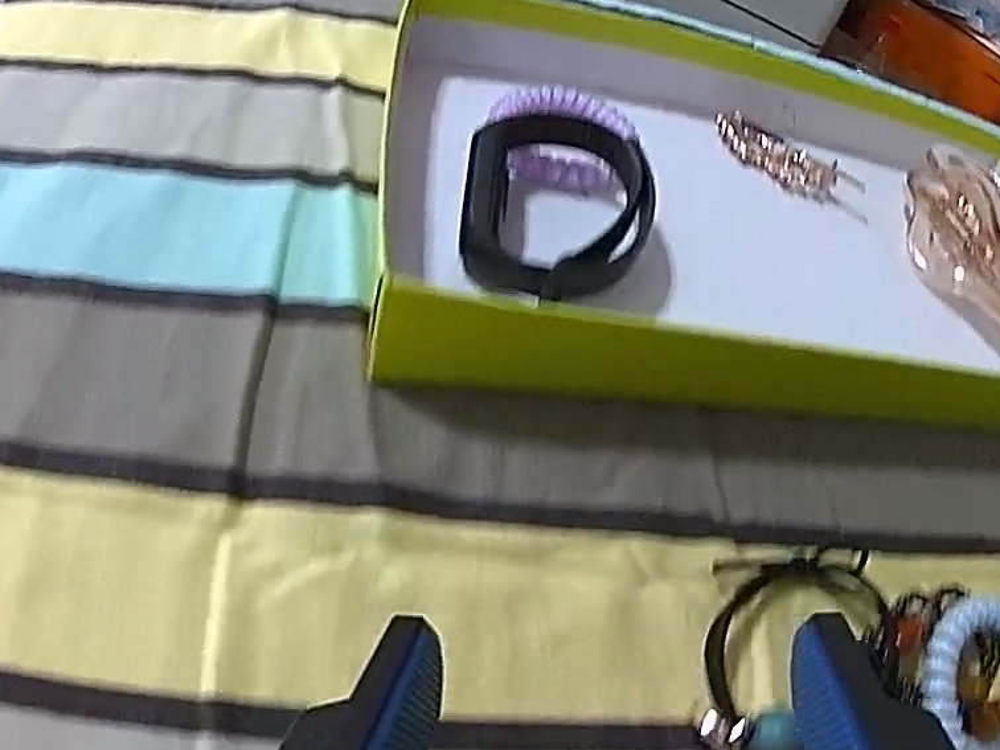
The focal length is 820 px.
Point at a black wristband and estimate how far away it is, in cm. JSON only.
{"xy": [591, 269], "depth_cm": 20.6}
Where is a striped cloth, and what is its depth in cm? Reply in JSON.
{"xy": [69, 495], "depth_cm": 14.7}
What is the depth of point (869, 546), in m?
0.213
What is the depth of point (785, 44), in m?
0.962
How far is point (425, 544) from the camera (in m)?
0.172
